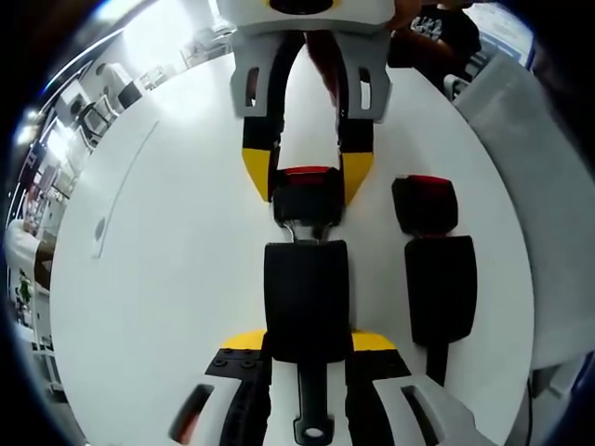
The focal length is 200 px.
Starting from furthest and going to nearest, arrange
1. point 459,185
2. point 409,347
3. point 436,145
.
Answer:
point 436,145 → point 459,185 → point 409,347

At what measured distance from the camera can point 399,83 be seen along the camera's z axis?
0.759 ft

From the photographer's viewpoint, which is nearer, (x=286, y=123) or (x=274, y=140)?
(x=274, y=140)

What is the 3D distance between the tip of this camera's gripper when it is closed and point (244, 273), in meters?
0.065

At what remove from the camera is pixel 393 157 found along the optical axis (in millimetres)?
171

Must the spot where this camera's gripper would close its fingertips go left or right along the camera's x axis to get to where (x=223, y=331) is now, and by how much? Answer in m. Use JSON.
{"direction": "left", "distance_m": 0.066}

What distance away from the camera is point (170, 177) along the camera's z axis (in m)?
0.191

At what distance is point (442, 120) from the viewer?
0.633ft

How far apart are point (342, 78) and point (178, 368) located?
0.255 m

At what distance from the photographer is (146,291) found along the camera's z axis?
0.473ft

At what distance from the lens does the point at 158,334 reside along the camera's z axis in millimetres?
129

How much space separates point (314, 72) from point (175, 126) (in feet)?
0.827

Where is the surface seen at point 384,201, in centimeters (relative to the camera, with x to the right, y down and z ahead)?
(6.7, -2.9, 15.5)

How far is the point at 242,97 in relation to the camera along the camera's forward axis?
0.101 m

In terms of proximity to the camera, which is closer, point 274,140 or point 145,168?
point 274,140

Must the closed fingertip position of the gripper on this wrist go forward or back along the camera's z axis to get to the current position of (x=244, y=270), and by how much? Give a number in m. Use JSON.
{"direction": "forward", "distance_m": 0.029}

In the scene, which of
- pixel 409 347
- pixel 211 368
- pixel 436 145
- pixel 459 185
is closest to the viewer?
pixel 211 368

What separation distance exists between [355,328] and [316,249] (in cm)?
6.6

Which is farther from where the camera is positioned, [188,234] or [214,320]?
[188,234]

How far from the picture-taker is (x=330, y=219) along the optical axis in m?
0.140

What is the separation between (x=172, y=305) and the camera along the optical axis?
13.8cm

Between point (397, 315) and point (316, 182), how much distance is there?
0.114 meters

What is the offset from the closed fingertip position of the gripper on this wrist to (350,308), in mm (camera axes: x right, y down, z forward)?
(28, -8, 13)

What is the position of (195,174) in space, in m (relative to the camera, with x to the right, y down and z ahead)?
(-0.121, -0.068, 0.186)

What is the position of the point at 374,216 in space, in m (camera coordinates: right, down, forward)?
(0.055, -0.015, 0.151)

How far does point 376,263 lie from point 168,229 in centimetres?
19.5

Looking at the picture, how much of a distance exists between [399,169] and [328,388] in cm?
19.6
